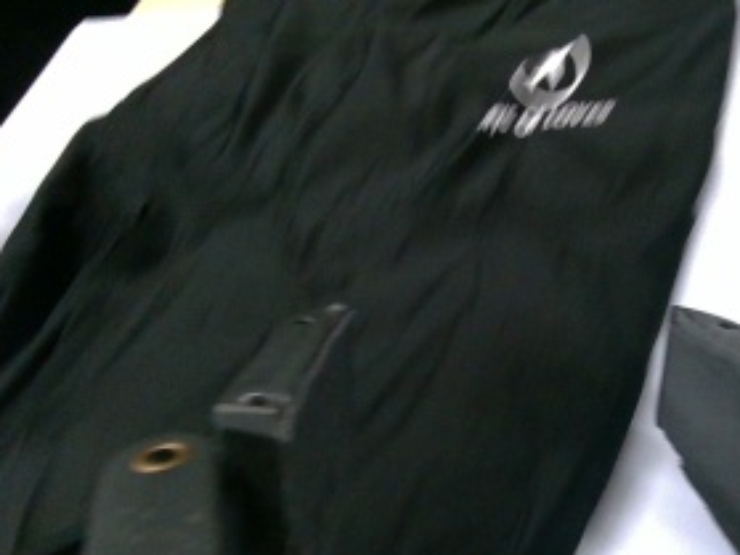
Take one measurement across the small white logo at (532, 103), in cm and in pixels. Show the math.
Actual span ≈ 3.8 cm
Edge pixels: (477, 126), (575, 86)
Span in pixels = √((575 − 477)² + (126 − 86)²) = 106 px
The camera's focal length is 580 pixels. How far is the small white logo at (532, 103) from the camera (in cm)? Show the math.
Depth = focal length × actual span ÷ span in pixels = 580 × 3.8 ÷ 106 = 20.8 cm
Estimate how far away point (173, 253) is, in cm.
26.2
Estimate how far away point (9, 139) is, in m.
0.45
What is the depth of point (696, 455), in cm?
8.9
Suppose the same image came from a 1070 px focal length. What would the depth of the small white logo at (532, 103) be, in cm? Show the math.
Depth = focal length × actual span ÷ span in pixels = 1070 × 3.8 ÷ 106 = 38.4 cm
